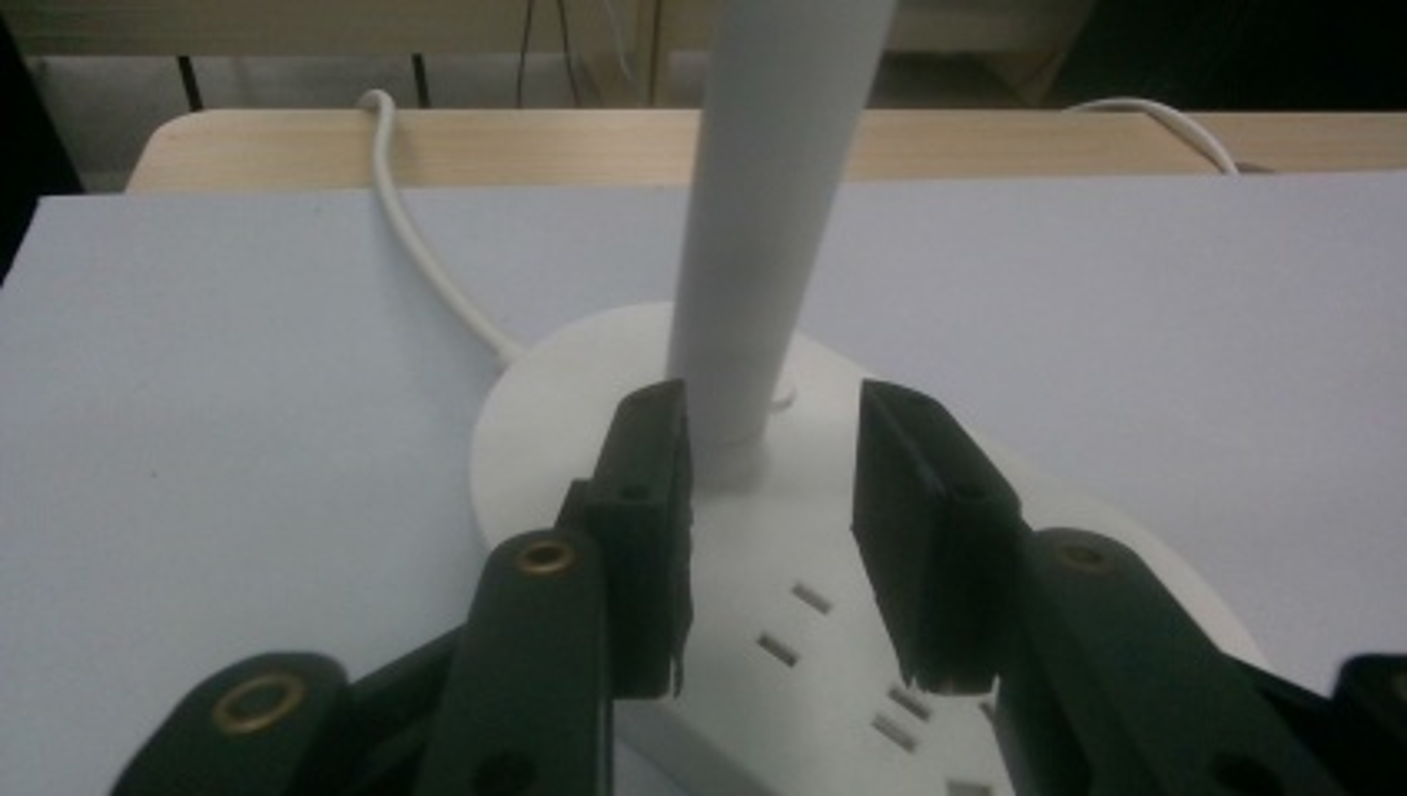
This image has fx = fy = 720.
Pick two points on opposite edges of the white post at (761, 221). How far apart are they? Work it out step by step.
Real size ≈ 2.0 cm
Edges: (690, 201), (818, 237)
Size in the image = √((818 - 690)² + (237 - 201)²) = 133 px
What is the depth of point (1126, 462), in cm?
21.4
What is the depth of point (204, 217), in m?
0.234
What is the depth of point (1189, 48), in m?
1.216
